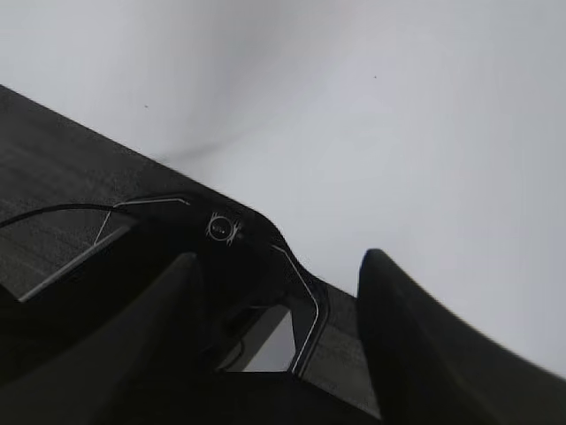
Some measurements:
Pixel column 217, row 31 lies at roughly 33.2 cm from the camera.
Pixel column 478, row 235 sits 28.8 cm from the camera.
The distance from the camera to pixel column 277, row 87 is 32.0 cm.
